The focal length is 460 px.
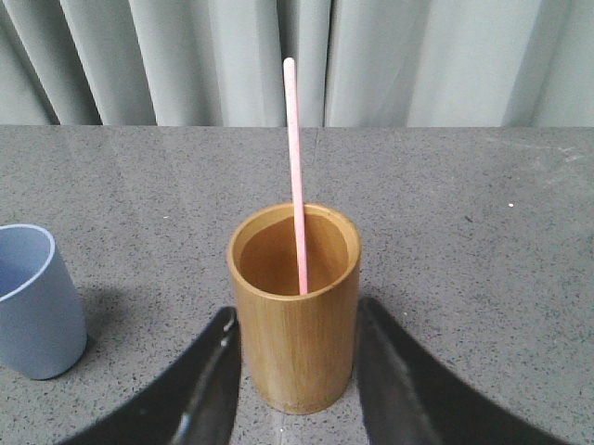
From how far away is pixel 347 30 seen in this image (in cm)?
54.9

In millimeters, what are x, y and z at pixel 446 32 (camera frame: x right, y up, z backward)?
(192, 225, -579)

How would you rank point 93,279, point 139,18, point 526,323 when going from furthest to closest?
point 139,18 > point 93,279 > point 526,323

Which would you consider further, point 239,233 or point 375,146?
point 375,146

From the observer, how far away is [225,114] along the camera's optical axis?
673mm

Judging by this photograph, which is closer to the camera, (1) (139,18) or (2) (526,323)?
(2) (526,323)

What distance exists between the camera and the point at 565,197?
496 mm

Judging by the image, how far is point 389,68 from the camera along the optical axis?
60.1 centimetres

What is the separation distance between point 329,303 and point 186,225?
27.6 centimetres

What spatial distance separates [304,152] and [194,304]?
26.2cm

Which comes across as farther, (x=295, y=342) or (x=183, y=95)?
(x=183, y=95)

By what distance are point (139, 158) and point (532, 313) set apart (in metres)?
0.474

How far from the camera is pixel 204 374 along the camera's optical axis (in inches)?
3.17

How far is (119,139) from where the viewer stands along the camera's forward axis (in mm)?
631

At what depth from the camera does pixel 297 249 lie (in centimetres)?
29.6

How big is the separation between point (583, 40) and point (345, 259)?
496mm

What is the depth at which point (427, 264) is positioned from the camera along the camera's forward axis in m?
0.430

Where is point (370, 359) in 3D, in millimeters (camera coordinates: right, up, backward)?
(16, -30, -94)

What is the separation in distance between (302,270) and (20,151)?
0.508 metres

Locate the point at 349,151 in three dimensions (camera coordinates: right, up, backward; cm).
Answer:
(7.1, 7.7, -58.3)

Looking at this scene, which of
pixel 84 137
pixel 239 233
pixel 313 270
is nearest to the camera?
pixel 239 233

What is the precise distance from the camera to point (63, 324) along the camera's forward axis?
0.332 metres

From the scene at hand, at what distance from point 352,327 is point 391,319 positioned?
19.7cm
